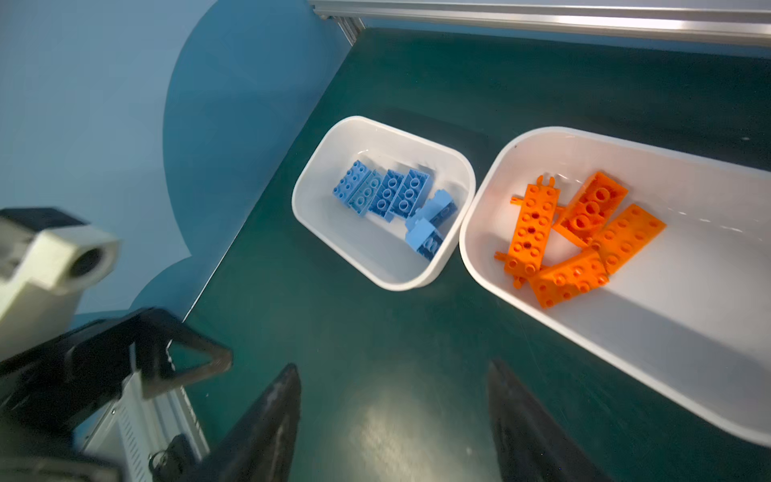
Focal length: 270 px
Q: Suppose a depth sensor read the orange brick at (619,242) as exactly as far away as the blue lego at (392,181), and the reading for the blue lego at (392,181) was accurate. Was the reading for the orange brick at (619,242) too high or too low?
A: too high
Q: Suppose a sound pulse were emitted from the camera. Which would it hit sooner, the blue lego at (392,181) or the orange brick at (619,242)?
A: the orange brick
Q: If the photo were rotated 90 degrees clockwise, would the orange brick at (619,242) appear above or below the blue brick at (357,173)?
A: below
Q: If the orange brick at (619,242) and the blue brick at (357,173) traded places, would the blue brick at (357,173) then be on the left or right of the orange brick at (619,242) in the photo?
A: right
